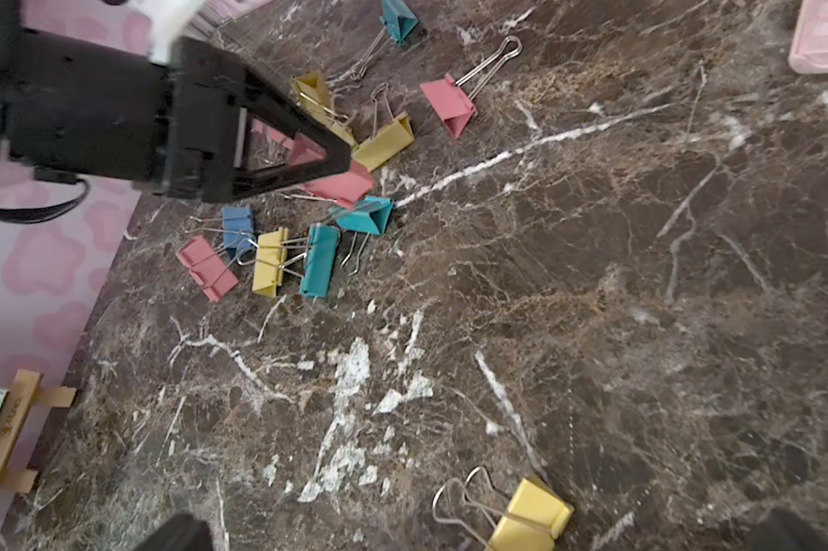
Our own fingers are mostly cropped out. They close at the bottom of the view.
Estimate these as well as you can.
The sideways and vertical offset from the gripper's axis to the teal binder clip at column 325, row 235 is 116mm left and 109mm down.
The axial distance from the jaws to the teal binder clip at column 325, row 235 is 321mm.
